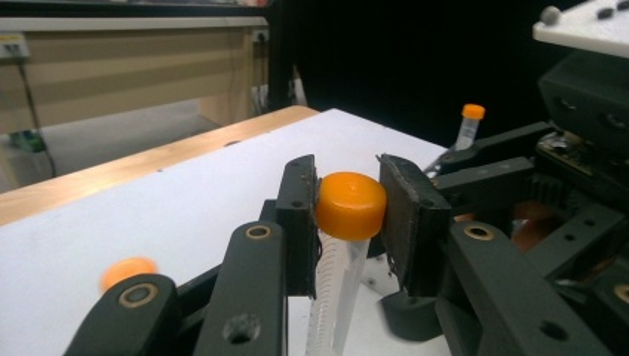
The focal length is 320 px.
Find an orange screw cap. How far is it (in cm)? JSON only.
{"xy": [350, 205], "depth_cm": 8.5}
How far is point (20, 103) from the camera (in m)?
1.172
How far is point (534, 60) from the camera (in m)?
0.868
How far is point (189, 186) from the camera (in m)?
0.402
